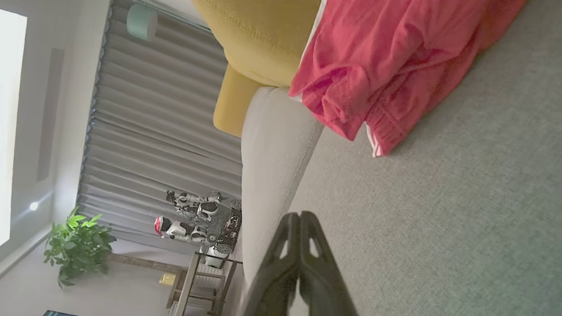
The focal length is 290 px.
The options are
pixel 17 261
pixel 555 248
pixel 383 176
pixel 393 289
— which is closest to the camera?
pixel 555 248

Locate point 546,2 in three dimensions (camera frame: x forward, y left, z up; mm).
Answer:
(152, -142, 84)

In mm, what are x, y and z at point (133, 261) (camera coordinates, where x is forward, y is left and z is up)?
(3461, 1816, -1273)

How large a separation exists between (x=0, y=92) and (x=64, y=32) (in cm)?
98.5

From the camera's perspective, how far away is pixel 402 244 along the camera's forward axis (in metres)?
0.184

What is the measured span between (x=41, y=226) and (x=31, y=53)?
2.032m

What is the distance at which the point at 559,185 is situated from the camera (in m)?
0.116

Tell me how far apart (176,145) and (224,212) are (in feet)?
3.545

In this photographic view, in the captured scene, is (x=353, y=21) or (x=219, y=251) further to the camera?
(x=219, y=251)

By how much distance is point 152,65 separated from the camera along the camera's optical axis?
11.814 feet

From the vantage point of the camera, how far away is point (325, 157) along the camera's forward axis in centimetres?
37.3

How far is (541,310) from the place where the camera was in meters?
0.104

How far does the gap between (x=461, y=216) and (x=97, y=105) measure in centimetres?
417.0

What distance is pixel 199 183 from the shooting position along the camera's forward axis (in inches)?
156.79

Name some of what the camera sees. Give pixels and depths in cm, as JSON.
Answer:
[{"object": "garment", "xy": [405, 41], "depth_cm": 17.0}]

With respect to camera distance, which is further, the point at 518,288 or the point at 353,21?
the point at 353,21

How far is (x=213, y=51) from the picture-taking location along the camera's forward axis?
366.8cm

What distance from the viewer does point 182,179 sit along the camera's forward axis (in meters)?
3.932
